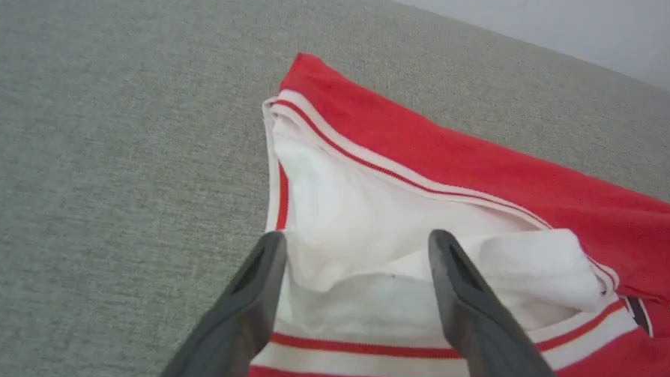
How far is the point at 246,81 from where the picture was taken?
21.3 centimetres
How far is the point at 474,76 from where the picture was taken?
27.2 centimetres
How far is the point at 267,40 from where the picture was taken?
24.4 centimetres
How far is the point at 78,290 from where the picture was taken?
13.6 centimetres
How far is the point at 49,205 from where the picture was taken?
15.1 centimetres
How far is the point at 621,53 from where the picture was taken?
51.1 centimetres
